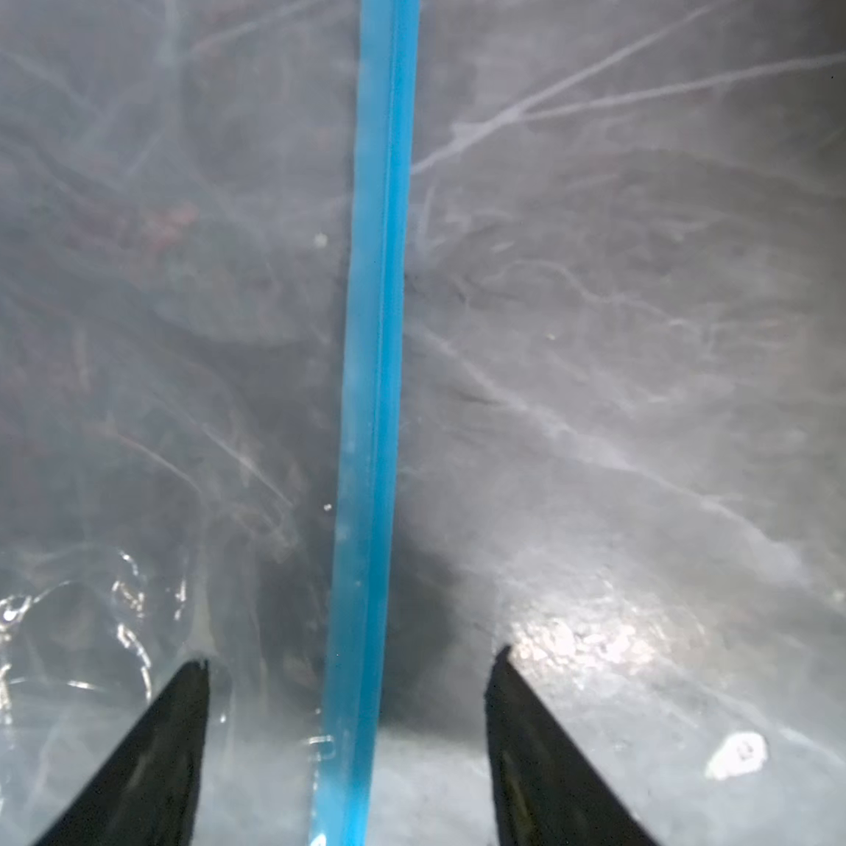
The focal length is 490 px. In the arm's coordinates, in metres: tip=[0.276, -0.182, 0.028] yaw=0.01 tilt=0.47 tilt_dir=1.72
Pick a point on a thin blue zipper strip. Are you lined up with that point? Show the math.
Thin blue zipper strip: pixel (370, 306)
Going straight down, the gripper lands at: (359, 647)
Offset right in the picture ≈ 0.003 m
Offset up in the picture ≈ 0.071 m
Picture right, in the arm's axes = (cos(yaw), sin(yaw)) = (cos(0.01), sin(0.01)) = (1.000, 0.010)
Picture up, in the arm's axes = (-sin(yaw), cos(yaw)) = (-0.010, 1.000)
Move = offset right · picture right + offset up · picture up = 0.003 · (1.000, 0.010) + 0.071 · (-0.010, 1.000) = (0.002, 0.071) m
New position = tip + move = (0.276, -0.182) + (0.002, 0.071) = (0.278, -0.111) m
Distance to move = √(0.002² + 0.071²) = 0.071 m
Lined up (within 0.02 m)? 0.071 ≥ 0.02, so no
